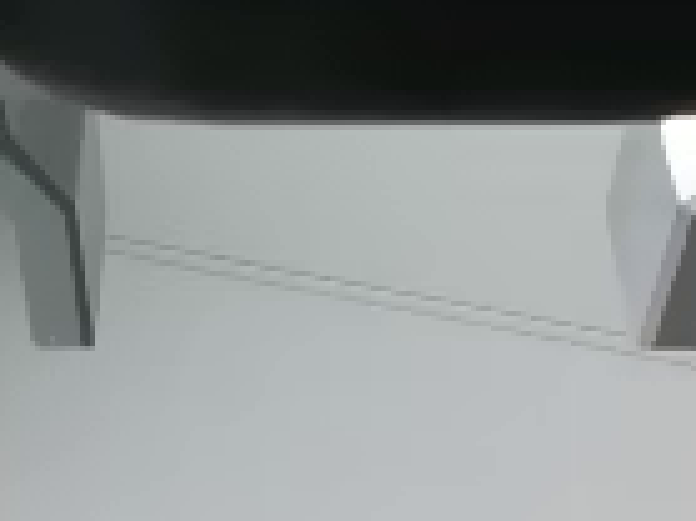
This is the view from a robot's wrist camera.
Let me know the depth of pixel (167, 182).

181 cm

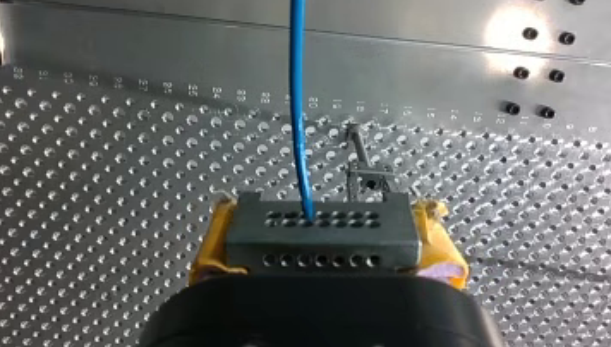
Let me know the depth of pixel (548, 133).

46 cm

